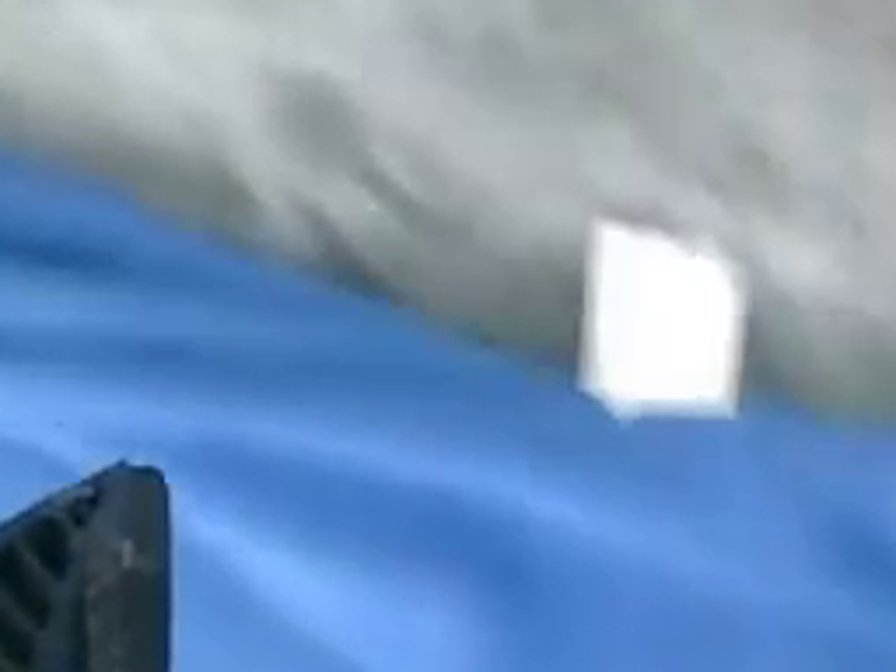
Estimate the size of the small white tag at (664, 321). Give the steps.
True span ≈ 1.9 cm
Edges: (658, 410), (670, 236)
Span in the image = √((670 - 658)² + (410 - 236)²) = 174 px
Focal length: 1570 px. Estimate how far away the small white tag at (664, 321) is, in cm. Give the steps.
Distance from the camera = focal length × true span / span in the image = 1570 × 1.9 / 174 = 17.1 cm
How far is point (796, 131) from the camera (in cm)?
16.1
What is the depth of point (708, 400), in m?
0.170
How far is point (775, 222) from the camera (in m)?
0.165
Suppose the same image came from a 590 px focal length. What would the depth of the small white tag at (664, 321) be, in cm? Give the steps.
Distance from the camera = focal length × true span / span in the image = 590 × 1.9 / 174 = 6.4 cm
